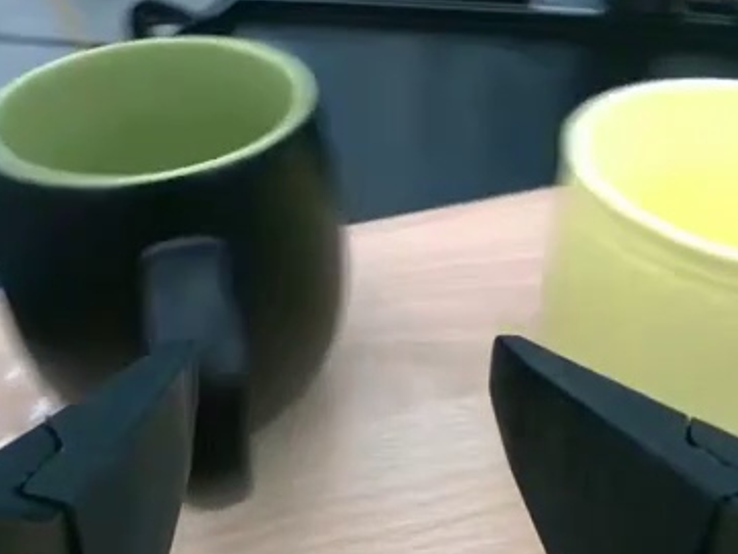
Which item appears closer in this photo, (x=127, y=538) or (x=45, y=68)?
(x=127, y=538)

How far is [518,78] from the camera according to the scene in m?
0.516

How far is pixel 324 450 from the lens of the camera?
21.4 centimetres

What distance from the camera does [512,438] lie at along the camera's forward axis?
10.3cm

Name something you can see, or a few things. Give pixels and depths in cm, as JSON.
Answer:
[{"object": "green mug", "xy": [164, 217], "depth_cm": 13.8}]

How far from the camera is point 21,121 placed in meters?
0.171

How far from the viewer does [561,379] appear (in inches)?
3.59

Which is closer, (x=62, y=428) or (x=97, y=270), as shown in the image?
(x=62, y=428)

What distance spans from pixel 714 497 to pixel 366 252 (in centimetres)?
23.0

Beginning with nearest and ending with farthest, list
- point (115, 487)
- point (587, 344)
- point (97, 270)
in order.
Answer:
1. point (115, 487)
2. point (97, 270)
3. point (587, 344)

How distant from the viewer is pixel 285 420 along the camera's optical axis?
0.223 m

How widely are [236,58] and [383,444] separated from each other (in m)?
0.129

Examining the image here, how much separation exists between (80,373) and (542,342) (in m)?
0.146

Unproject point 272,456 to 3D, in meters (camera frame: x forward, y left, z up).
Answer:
(0.212, 0.031, -0.057)

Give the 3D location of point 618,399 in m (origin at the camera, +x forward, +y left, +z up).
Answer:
(0.085, -0.030, -0.015)

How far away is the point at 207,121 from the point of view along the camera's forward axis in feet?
0.647

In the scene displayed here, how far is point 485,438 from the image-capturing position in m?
0.219
